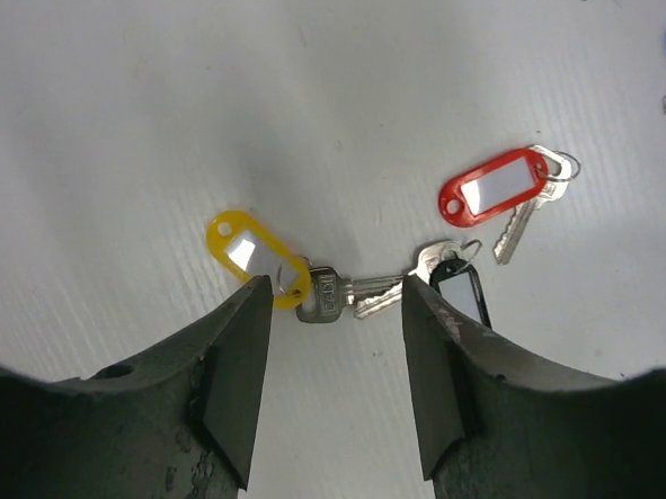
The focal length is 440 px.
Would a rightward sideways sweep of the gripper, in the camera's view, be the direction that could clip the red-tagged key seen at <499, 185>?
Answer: yes
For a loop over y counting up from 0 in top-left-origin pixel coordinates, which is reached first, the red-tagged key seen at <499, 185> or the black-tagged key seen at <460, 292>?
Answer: the red-tagged key
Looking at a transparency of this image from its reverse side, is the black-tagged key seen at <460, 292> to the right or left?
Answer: left
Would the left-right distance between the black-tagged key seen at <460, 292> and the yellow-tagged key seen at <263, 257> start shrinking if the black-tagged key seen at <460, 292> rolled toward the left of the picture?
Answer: yes
